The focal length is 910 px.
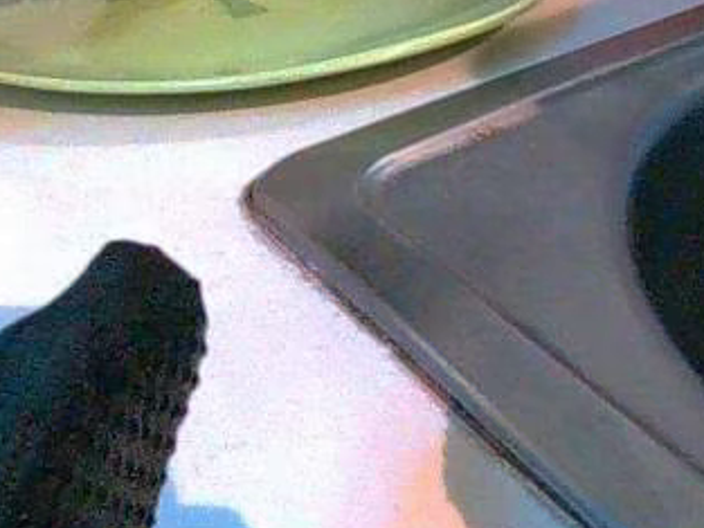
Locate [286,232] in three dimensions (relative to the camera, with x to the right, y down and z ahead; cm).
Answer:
(-1.5, -0.7, 20.8)

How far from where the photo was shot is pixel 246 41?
0.284 m

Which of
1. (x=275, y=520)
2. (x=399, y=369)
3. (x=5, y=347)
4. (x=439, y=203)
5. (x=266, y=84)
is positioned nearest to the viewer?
(x=5, y=347)

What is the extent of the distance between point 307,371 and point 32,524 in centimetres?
10.5

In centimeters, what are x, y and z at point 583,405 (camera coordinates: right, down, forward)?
(3.9, 2.4, 15.2)

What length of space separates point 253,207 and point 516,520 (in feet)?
0.358

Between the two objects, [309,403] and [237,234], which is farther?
[237,234]

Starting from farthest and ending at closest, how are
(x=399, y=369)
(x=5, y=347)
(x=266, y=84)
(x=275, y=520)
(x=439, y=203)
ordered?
1. (x=266, y=84)
2. (x=439, y=203)
3. (x=399, y=369)
4. (x=275, y=520)
5. (x=5, y=347)

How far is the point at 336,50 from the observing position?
271 mm

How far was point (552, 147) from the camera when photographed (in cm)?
22.6

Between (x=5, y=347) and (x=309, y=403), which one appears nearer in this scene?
(x=5, y=347)

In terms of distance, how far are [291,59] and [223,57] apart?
2.2 centimetres

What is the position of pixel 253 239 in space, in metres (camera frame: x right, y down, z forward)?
(-0.022, -0.006, 0.211)

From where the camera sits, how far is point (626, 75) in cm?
25.1

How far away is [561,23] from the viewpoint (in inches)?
11.21

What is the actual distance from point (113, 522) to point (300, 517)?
0.069m

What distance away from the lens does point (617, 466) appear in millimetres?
139

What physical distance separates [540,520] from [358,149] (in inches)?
4.84

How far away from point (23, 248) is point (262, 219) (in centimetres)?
5.7

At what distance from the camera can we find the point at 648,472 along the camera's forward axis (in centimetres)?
13.7

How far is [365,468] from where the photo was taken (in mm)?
151

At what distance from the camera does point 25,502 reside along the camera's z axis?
6.7 cm

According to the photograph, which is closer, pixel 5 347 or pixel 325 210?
pixel 5 347
